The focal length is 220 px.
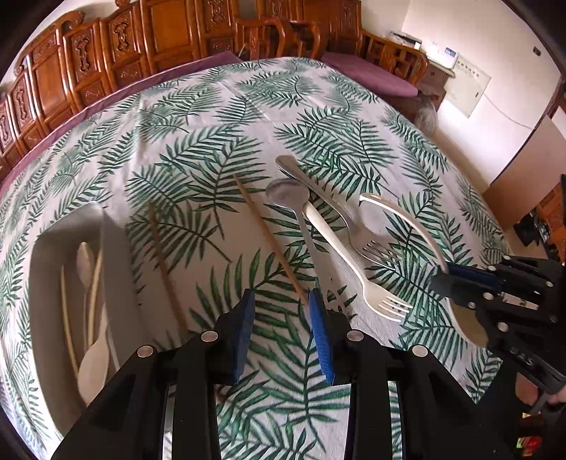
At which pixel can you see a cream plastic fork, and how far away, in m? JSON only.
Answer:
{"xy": [354, 265], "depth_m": 0.184}

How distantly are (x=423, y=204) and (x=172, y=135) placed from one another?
35.9 cm

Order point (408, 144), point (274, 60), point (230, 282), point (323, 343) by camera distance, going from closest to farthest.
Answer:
point (323, 343)
point (230, 282)
point (408, 144)
point (274, 60)

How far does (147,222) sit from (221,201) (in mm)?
83

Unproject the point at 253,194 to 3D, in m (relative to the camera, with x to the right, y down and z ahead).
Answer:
(-0.030, -0.048, 0.219)

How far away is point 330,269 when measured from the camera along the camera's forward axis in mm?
188

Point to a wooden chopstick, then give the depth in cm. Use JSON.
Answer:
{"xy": [269, 241], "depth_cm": 19.5}

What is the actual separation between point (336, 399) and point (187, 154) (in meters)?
0.31

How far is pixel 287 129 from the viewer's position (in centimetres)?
27.8

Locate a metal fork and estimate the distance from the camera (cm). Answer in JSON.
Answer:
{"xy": [358, 235], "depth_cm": 20.5}

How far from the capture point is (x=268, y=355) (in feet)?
0.49

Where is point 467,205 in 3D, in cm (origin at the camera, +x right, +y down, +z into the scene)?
(29.4, -5.6, 25.1)

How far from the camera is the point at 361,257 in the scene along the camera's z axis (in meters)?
0.20

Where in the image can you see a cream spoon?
(94, 357)

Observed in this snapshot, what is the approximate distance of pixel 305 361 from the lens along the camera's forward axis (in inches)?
5.92

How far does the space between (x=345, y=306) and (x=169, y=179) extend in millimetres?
230

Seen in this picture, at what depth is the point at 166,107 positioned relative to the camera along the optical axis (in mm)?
304

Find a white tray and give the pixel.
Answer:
(46, 283)

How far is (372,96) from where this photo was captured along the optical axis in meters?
0.38

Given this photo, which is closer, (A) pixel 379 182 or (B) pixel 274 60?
(A) pixel 379 182

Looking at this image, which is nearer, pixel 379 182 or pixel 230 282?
pixel 230 282

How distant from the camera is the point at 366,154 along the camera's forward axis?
0.884 feet

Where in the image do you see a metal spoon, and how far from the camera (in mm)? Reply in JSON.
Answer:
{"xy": [288, 193], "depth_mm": 219}
